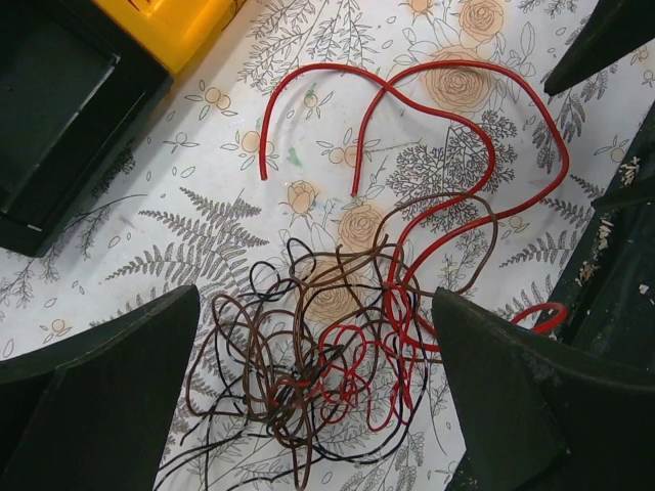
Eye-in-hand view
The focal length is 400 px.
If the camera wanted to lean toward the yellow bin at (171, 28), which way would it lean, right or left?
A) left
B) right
A)
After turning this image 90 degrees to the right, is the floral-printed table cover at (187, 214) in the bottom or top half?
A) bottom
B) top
B)
